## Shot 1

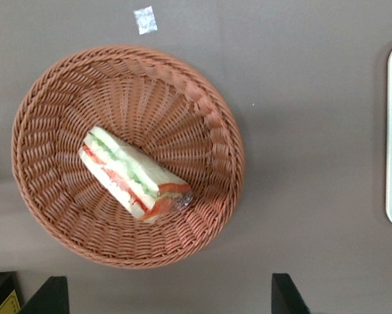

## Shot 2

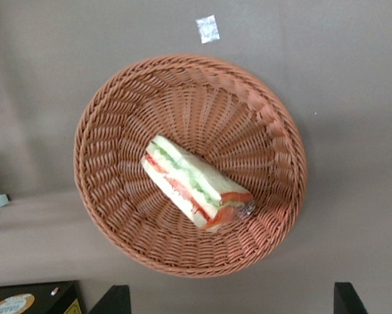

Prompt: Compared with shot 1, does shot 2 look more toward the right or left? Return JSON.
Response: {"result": "left"}

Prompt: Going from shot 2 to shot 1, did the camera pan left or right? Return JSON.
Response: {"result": "right"}

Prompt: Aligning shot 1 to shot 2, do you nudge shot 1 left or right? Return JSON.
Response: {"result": "right"}

